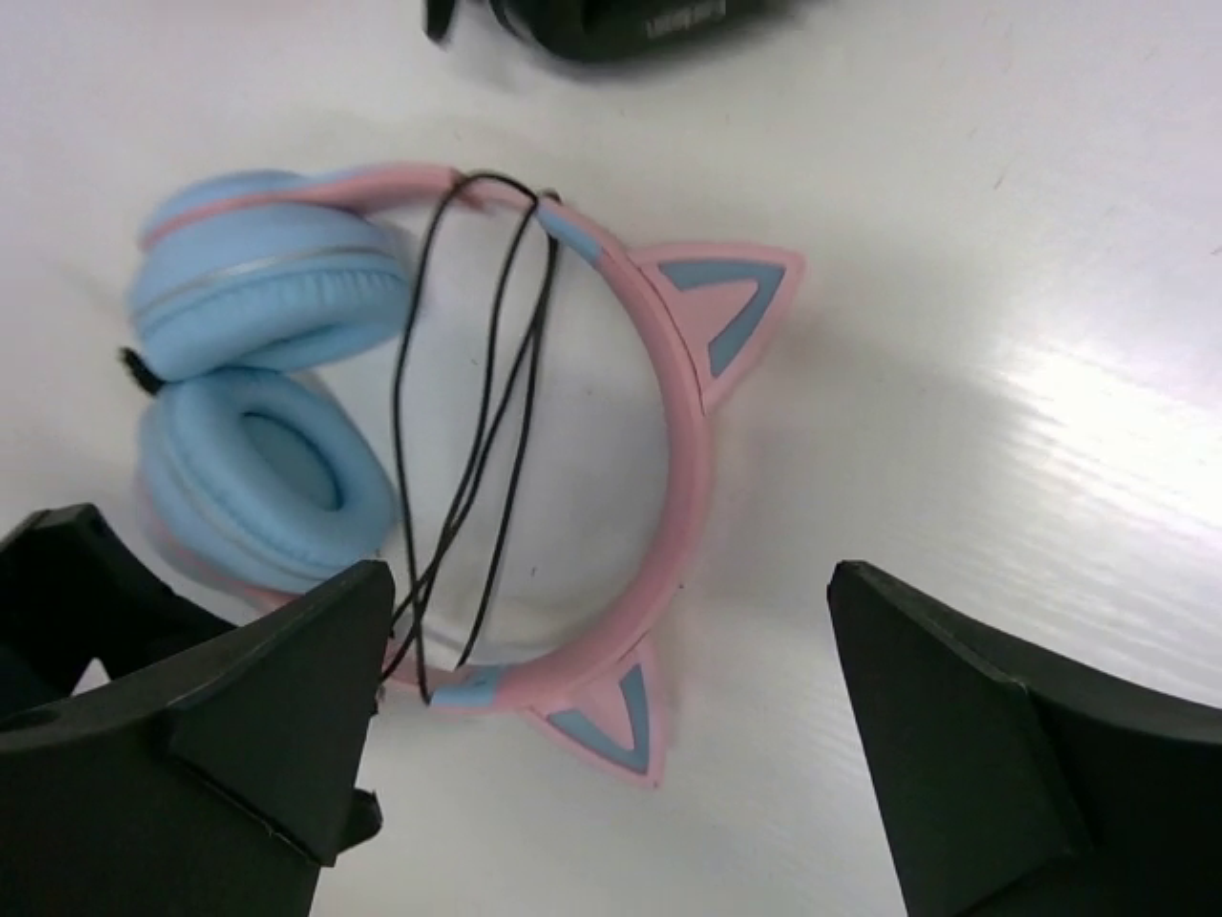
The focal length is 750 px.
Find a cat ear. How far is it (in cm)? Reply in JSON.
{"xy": [728, 295], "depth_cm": 22.9}
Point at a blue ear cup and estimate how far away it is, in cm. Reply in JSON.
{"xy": [260, 478], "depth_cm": 24.0}
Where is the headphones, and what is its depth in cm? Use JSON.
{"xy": [270, 277], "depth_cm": 22.3}
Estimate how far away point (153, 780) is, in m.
0.073
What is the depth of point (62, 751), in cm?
6.2
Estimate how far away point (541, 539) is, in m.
0.275
